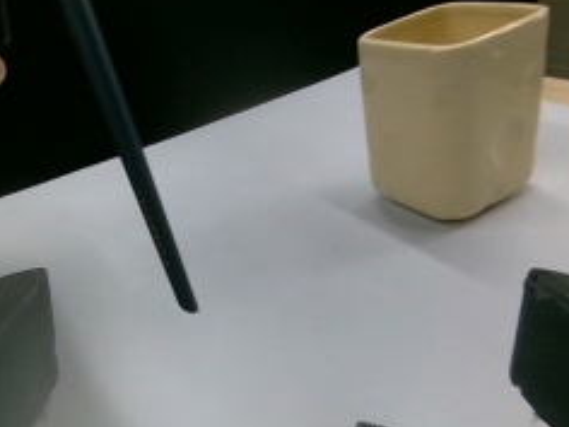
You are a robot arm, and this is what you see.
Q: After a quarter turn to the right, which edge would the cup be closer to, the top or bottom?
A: Bottom
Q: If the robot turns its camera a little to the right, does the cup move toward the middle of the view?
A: Yes
